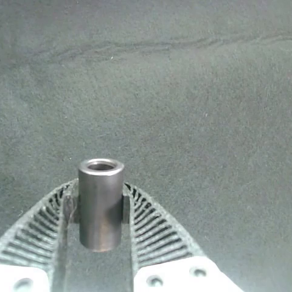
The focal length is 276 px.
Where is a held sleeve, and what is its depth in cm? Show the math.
Pixel: (99, 204)
Edges: (99, 251), (101, 158)
Apparent size = sqrt((101 - 99)^2 + (251 - 158)^2) = 93 px
Actual size: about 4.1 cm
Depth = focal length * actual size / apparent size = 276 * 4.1 / 93 = 12.2 cm
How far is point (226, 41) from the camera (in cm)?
28.7
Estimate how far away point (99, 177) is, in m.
0.113
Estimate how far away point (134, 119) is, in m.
0.212
